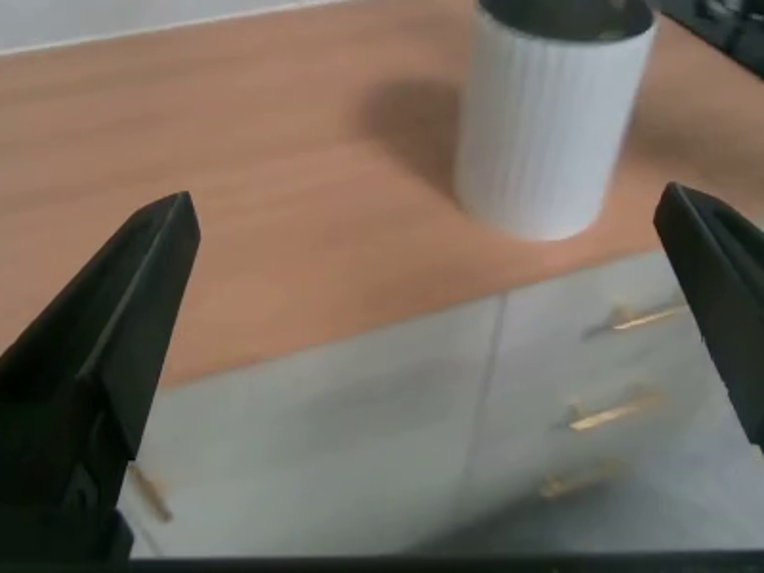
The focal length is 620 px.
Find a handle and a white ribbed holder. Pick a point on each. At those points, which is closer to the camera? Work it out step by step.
Handle: at (646, 400), depth ~ 95.2 cm
White ribbed holder: at (566, 27), depth ~ 50.2 cm
Compare the depths: 50.2 < 95.2
Answer: white ribbed holder
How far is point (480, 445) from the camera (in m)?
0.865
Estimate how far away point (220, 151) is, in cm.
69.4
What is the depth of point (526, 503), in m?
1.183
